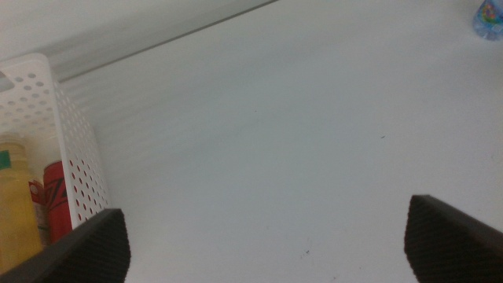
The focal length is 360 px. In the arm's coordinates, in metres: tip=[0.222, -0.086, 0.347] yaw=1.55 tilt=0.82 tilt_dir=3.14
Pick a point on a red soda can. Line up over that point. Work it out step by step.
Red soda can: at (56, 200)
Spot straight below the gripper: below the image
Offset right in the image ≈ -0.237 m
Offset up in the image ≈ 0.096 m
Image right, in the arm's axes = (cos(yaw), sin(yaw)) = (cos(1.55), sin(1.55)) = (0.021, 1.000)
Image up, in the arm's axes = (-sin(yaw), cos(yaw)) = (-1.000, 0.021)
Move = offset right × image right + offset up × image up = -0.237 × (0.021, 1.000) + 0.096 × (-1.000, 0.021) = (-0.101, -0.235) m
Goal = tip + move = (0.222, -0.086) + (-0.101, -0.235) = (0.121, -0.321) m
Length of the move = √((-0.101)² + (-0.235)²) = 0.256 m
Lined up before the move (within 0.02 m)? 0.256 ≥ 0.02, so no
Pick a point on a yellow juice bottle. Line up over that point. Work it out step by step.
Yellow juice bottle: at (16, 212)
Spot straight below the gripper: below the image
Offset right in the image ≈ -0.284 m
Offset up in the image ≈ 0.085 m
Image right, in the arm's axes = (cos(yaw), sin(yaw)) = (cos(1.55), sin(1.55)) = (0.021, 1.000)
Image up, in the arm's axes = (-sin(yaw), cos(yaw)) = (-1.000, 0.021)
Move = offset right × image right + offset up × image up = -0.284 × (0.021, 1.000) + 0.085 × (-1.000, 0.021) = (-0.091, -0.282) m
Goal = tip + move = (0.222, -0.086) + (-0.091, -0.282) = (0.131, -0.368) m
Length of the move = √((-0.091)² + (-0.282)²) = 0.296 m
Lined up before the move (within 0.02 m)? 0.296 ≥ 0.02, so no
